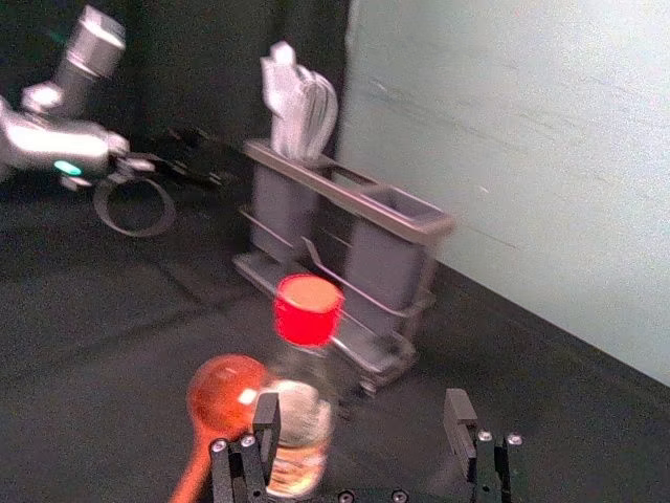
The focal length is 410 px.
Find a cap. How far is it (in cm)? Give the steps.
Position in the image: (308, 303)
Endpoints: (308, 275), (308, 345)
Size in pixels = 345 − 275 = 70 px
Real size ≈ 3.5 cm
Depth = focal length × real size ÷ size in pixels = 410 × 3.5 ÷ 70 = 20.5 cm
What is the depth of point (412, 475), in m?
0.325
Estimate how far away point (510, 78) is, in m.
0.763
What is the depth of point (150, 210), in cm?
59.7
